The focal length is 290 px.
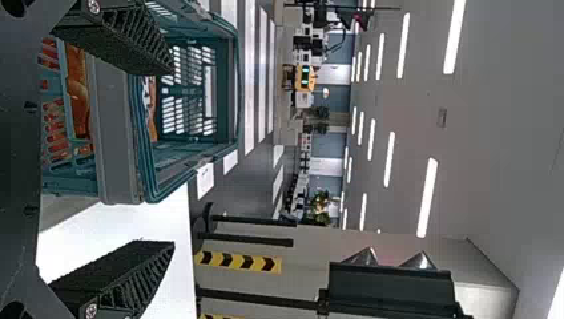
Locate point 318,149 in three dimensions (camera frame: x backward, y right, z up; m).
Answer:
(-11.845, 1.491, 0.356)

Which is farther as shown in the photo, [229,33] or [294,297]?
[294,297]

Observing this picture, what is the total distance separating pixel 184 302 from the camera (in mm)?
705

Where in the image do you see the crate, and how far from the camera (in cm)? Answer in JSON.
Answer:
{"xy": [116, 133], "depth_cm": 23.3}

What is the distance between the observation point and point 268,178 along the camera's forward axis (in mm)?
6366

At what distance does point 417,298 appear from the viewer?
166.0cm

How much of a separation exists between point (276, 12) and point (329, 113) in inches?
242.58

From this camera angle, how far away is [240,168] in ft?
13.09

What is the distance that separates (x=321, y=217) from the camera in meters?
10.42

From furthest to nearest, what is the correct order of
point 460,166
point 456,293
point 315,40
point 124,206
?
point 315,40, point 460,166, point 456,293, point 124,206

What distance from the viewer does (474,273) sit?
2456 mm

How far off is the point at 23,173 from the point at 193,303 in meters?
0.76

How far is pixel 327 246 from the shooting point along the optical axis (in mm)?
2847

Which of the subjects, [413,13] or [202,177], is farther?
[413,13]

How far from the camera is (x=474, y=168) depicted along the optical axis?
9.883 ft

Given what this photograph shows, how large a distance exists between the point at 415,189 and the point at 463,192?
1.49 m

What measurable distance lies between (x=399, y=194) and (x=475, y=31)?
10.296 ft

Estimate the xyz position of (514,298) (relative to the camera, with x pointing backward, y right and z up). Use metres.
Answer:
(-2.276, 1.845, -1.119)
